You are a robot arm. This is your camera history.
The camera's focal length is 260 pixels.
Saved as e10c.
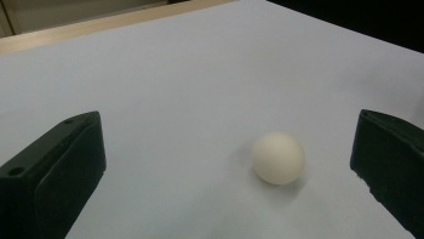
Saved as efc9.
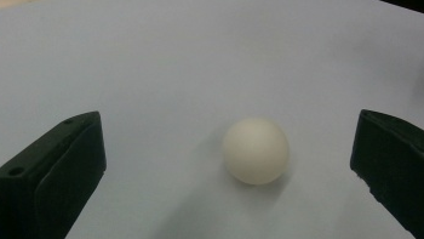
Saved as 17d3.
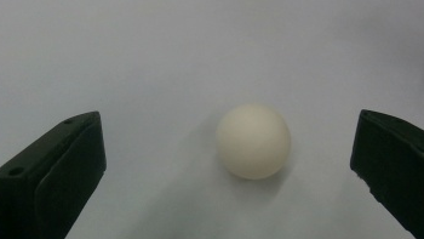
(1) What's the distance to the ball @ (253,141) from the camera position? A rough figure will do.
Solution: approximately 12 cm
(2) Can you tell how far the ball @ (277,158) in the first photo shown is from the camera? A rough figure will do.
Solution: approximately 18 cm
